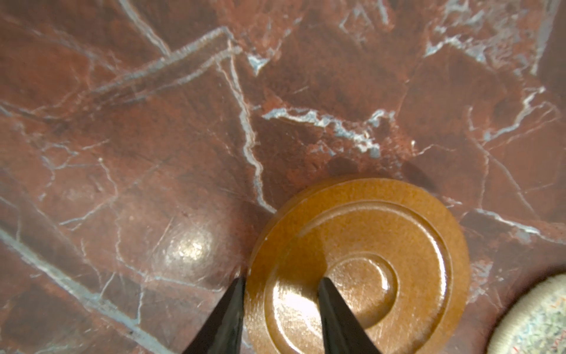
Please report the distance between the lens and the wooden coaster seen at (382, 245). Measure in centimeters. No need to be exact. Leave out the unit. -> 9
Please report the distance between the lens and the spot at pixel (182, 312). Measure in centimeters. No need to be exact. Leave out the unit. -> 10
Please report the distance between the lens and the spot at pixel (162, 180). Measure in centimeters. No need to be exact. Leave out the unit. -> 9
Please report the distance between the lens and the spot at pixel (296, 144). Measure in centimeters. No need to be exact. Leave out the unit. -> 9
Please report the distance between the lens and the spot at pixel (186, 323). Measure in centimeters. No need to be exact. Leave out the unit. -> 10
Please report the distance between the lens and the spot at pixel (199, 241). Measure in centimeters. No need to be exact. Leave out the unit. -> 9
